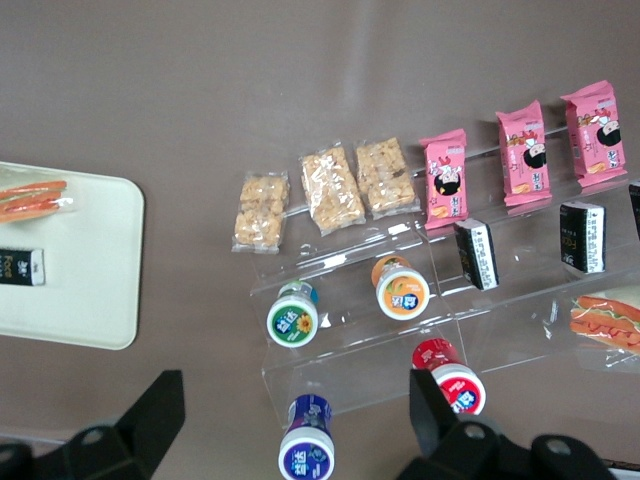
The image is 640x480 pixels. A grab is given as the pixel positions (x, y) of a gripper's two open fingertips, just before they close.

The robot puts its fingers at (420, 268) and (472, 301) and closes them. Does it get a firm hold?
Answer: No

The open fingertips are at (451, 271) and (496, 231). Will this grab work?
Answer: Yes

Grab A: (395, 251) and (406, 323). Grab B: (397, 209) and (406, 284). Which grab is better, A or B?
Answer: A

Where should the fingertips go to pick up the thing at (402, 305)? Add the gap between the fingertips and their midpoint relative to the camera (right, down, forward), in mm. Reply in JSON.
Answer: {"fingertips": [[370, 304], [428, 270]], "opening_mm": 76, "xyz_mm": [85, 54, 439]}

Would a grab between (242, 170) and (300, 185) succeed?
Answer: No

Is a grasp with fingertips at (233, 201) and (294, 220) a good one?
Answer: Yes

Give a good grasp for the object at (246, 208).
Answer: [[234, 208], [294, 216]]

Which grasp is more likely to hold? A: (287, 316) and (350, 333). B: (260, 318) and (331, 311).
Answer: B

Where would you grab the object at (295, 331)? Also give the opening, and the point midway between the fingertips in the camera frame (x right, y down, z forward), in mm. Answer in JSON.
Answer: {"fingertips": [[263, 304], [326, 323]], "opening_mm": 75, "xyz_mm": [-34, 85, 444]}

